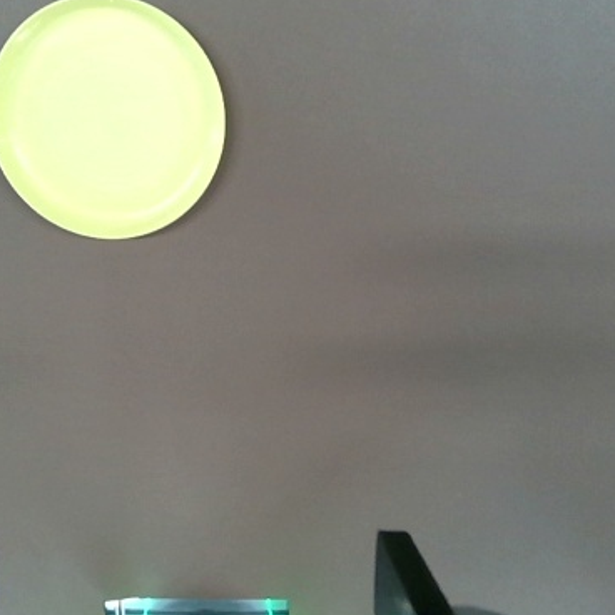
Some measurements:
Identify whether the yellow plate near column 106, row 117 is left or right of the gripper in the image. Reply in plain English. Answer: I'd say left.
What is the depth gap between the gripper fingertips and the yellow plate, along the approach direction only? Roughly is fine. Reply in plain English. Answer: Still 37 cm.
